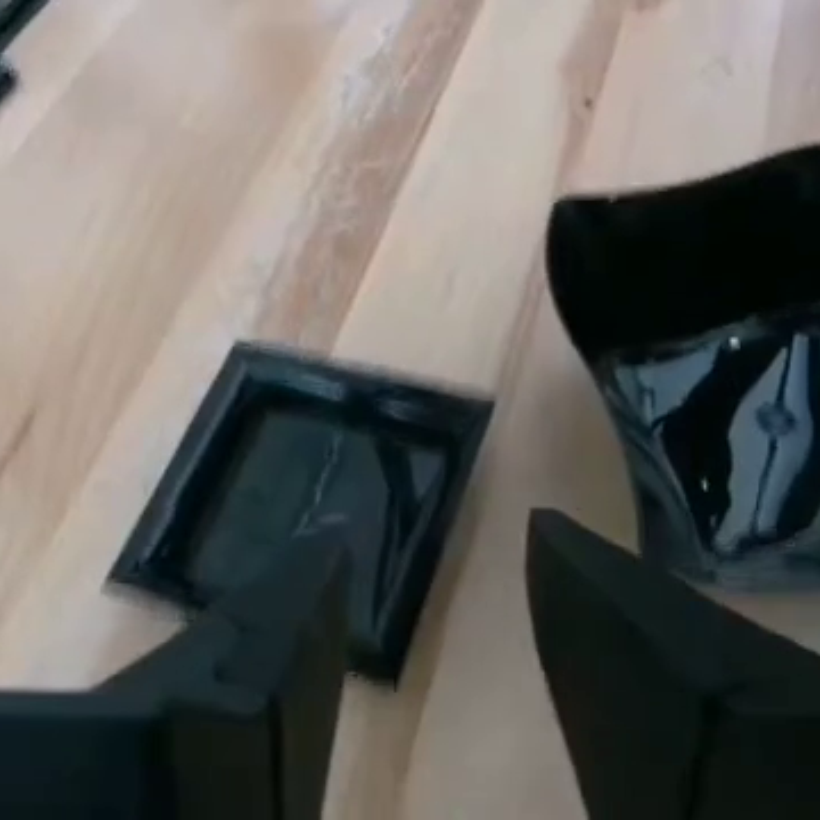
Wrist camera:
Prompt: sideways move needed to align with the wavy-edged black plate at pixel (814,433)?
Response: The sideways correction needed to align the end effector with the wavy-edged black plate at pixel (814,433) is 8.3 cm to the right.

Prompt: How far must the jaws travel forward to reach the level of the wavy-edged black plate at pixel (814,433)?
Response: Only counting the approach direction, the wavy-edged black plate at pixel (814,433) is forward of the fingertip plane by 4.4 cm.

